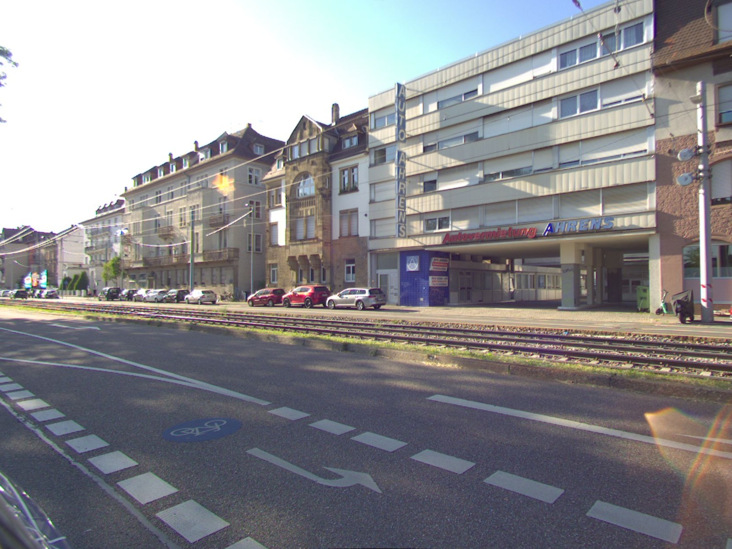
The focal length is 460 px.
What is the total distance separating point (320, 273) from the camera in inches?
1564

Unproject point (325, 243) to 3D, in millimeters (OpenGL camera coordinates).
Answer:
(-3405, 2552, -38352)

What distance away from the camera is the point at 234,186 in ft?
164

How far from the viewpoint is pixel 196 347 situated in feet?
33.9

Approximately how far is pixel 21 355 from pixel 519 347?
10841mm

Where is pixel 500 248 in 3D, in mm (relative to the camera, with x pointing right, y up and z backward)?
(8822, 1669, -29581)

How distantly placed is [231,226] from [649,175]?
3982cm

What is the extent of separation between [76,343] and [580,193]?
23949mm

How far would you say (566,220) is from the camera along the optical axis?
25.0 m

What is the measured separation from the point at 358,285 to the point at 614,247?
1851 centimetres

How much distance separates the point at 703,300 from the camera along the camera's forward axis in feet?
59.7

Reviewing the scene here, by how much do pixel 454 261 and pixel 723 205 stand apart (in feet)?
67.5

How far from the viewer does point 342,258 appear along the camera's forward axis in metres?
37.8

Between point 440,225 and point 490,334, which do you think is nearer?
point 490,334

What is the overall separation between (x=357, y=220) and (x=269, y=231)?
12.3m

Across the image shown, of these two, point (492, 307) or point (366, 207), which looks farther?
point (366, 207)

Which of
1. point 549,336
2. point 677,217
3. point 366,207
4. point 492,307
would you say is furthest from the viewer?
point 366,207

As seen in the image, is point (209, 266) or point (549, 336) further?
point (209, 266)

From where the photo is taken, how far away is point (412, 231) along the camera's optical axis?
32.8 meters

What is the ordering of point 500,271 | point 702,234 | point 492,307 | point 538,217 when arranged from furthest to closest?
point 500,271
point 492,307
point 538,217
point 702,234

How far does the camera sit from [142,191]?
66.5m

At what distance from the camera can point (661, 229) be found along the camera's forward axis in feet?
72.0

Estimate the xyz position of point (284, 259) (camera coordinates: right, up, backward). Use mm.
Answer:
(-7676, 1411, -43307)
